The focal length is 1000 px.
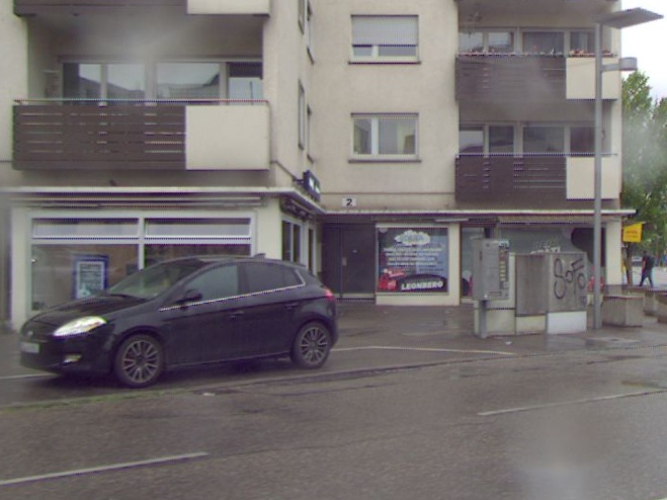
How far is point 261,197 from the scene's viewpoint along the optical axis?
1892cm

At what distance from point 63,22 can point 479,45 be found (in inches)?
557

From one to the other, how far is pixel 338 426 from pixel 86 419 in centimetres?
2118

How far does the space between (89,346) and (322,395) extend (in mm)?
2963

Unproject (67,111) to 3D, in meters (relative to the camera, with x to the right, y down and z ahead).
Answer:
(-4.88, -2.44, 18.74)

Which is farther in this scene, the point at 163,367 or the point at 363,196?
the point at 363,196

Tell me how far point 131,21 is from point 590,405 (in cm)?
1391

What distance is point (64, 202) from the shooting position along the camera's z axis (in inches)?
752

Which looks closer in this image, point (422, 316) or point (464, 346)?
point (464, 346)

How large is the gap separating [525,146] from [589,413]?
1068 inches

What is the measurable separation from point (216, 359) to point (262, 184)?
6018mm

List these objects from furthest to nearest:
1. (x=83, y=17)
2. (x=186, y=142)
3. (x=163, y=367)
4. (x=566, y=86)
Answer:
(x=566, y=86) → (x=83, y=17) → (x=186, y=142) → (x=163, y=367)

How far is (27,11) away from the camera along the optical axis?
19.5 m

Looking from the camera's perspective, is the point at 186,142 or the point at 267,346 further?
the point at 186,142

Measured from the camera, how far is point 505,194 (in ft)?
94.2

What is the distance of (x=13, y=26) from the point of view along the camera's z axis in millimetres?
19135

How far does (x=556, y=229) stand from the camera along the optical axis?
2865 cm

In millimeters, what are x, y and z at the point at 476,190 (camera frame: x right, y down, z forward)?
(4164, -1644, 28724)

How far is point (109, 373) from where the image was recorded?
11906mm

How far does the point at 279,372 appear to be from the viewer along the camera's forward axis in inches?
499

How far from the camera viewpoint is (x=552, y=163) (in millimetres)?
28152

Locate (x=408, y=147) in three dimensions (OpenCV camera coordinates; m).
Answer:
(2.22, -2.86, 28.84)

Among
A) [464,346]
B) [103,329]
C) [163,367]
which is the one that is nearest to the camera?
[103,329]
